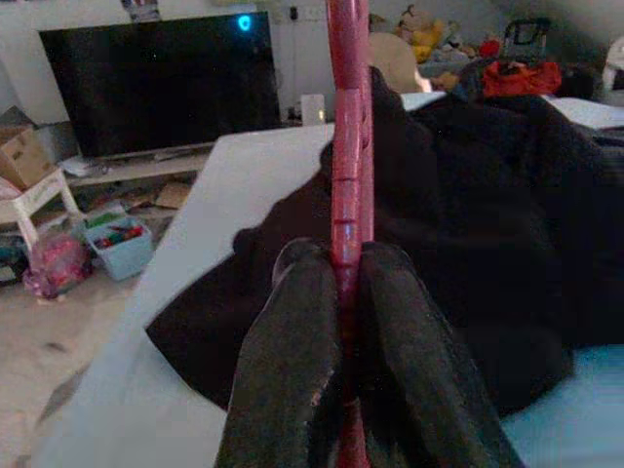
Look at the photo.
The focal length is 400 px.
The depth of the spot at (448, 183) is 26.4 cm.
The spot at (340, 272) is at a depth of 8.2 cm.
The spot at (484, 175) sits 26.0 cm from the camera.
The spot at (498, 435) appears at a camera distance of 5.2 cm.
The spot at (518, 196) sits 23.9 cm from the camera.
The spot at (400, 143) sits 29.3 cm from the camera.
The distance from the camera to the spot at (483, 124) is 29.3 cm.
